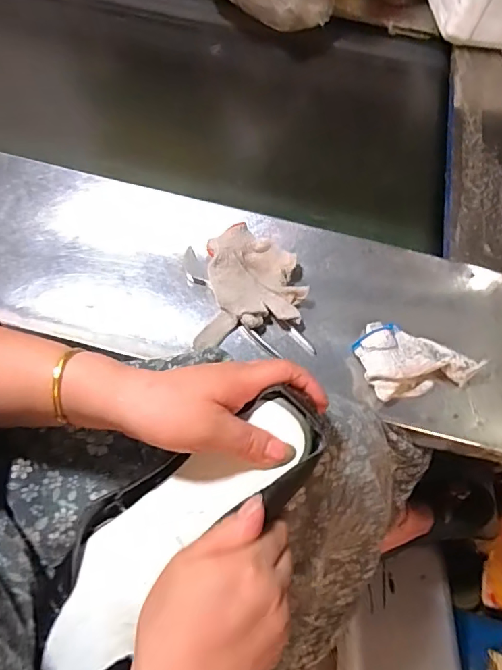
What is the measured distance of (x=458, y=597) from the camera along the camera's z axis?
1114mm

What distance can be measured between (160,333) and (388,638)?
0.807 metres

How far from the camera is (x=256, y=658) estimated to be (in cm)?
29.3

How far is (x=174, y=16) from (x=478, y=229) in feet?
2.145

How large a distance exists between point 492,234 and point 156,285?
1.486ft

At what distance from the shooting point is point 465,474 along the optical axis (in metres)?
0.806

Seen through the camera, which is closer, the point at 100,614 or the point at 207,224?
the point at 100,614

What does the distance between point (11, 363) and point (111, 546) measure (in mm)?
141

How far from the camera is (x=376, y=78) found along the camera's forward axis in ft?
2.494

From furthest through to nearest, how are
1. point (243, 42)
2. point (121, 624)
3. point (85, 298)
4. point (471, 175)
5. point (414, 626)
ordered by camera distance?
point (414, 626) → point (243, 42) → point (471, 175) → point (85, 298) → point (121, 624)

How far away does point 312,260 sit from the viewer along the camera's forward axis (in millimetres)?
592

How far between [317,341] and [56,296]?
31.1 centimetres

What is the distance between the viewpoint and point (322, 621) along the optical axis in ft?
1.984

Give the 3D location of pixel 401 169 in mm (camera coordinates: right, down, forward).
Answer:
(227, -252, 700)

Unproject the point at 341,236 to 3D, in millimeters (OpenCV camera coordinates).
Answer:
(114, -128, 594)

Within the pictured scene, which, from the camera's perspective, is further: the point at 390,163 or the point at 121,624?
the point at 390,163

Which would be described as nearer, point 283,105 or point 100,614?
point 100,614

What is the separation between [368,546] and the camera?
0.498m

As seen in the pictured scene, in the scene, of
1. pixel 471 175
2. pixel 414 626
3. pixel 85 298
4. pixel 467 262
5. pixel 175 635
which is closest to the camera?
pixel 175 635

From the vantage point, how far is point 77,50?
824mm

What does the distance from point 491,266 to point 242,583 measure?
1.676ft

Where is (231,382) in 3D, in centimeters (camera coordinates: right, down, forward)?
(-1.3, 3.0, 31.9)

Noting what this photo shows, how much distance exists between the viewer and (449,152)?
2.325ft
